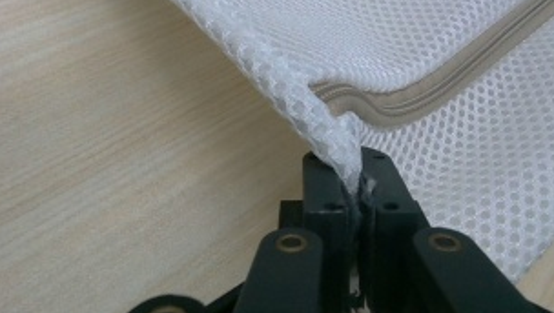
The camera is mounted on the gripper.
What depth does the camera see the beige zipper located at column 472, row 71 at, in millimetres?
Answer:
About 156 millimetres.
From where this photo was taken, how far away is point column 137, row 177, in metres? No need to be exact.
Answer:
About 0.13 metres.
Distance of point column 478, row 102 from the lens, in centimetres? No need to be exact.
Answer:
About 15 centimetres.
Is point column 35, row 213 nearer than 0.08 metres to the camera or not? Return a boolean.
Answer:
False
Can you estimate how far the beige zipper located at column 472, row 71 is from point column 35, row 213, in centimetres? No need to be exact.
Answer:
About 16 centimetres.
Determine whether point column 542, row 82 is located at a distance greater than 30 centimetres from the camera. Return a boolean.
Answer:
False
